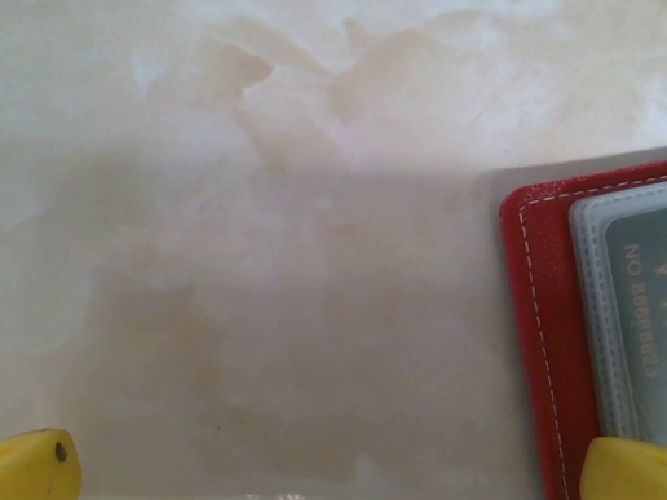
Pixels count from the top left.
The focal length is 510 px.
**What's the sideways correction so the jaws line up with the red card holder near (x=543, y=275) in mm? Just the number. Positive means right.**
40

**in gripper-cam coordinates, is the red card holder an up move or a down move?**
up

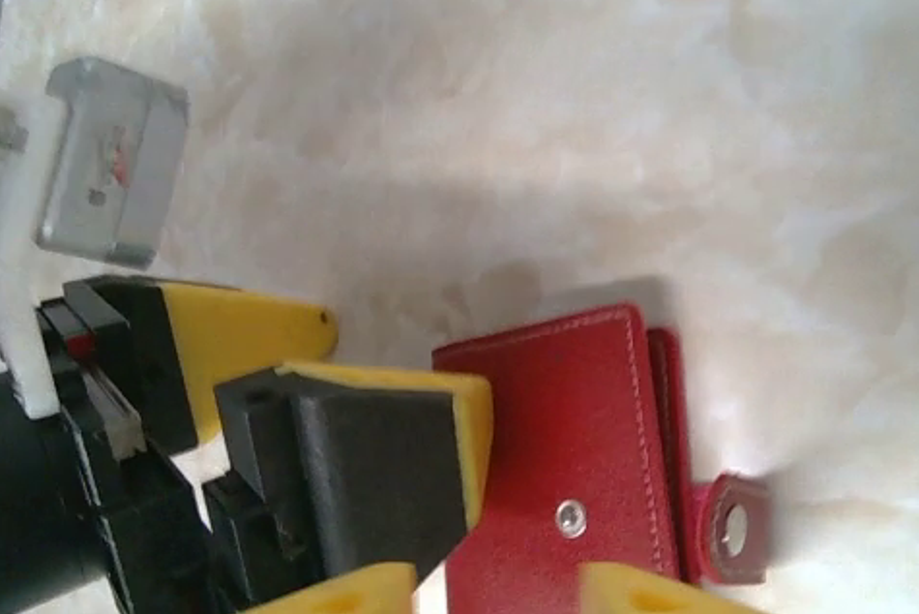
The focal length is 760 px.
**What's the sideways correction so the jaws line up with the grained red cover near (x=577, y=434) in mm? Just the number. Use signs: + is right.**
21

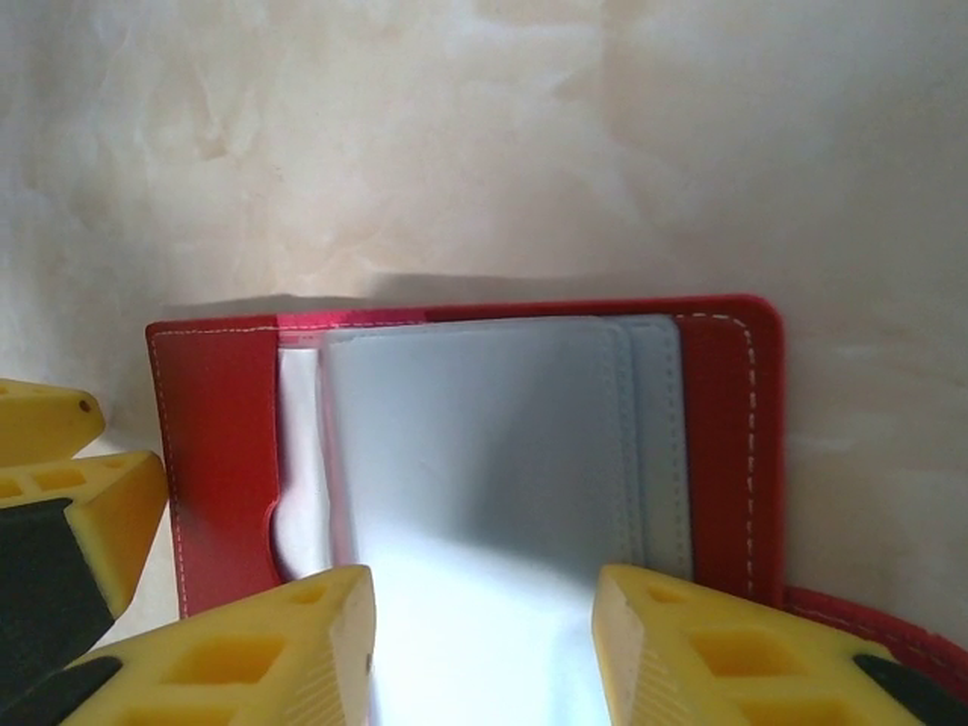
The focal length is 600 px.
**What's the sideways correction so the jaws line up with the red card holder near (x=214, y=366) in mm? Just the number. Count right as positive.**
-68

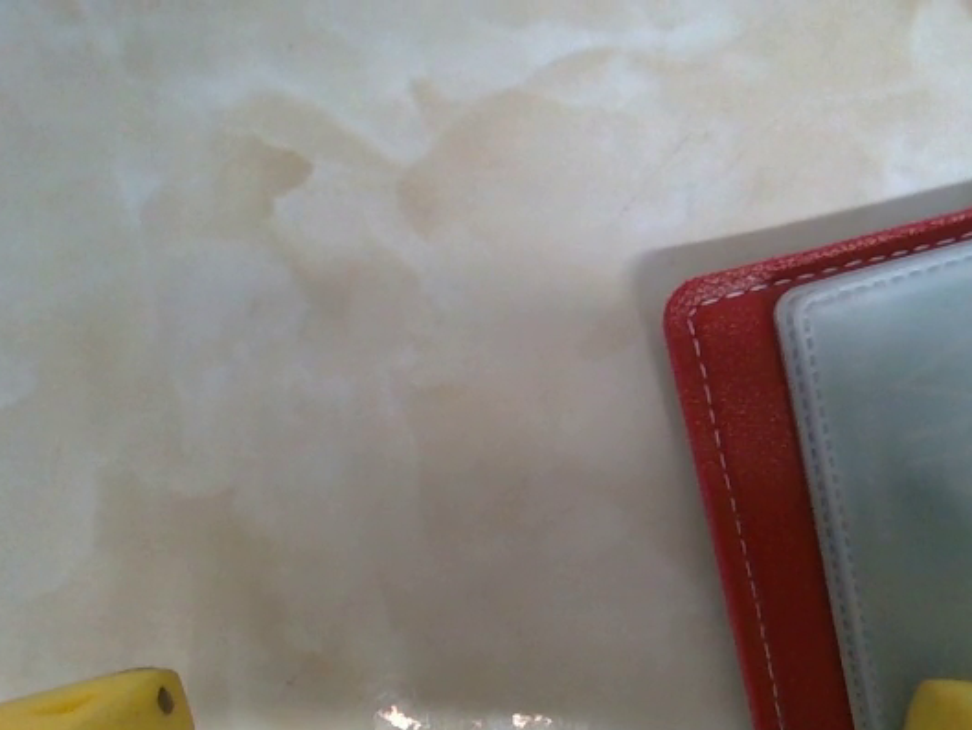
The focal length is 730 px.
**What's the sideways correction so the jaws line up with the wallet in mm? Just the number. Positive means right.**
45

